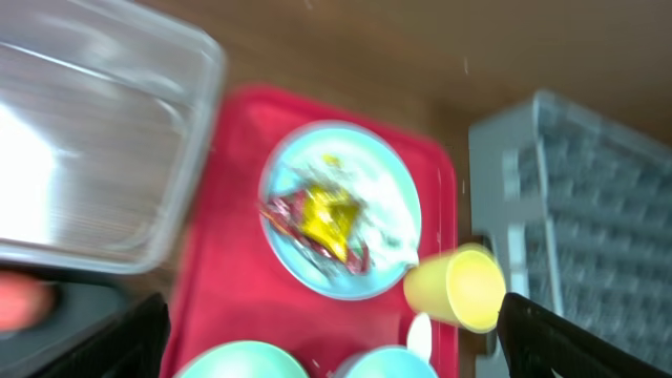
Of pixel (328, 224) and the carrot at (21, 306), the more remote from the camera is pixel (328, 224).
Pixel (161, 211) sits 0.30 m from the camera.
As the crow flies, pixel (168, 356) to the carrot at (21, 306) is 0.11 m.
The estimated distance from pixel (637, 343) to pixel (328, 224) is 0.41 m.
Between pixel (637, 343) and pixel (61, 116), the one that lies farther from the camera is pixel (637, 343).
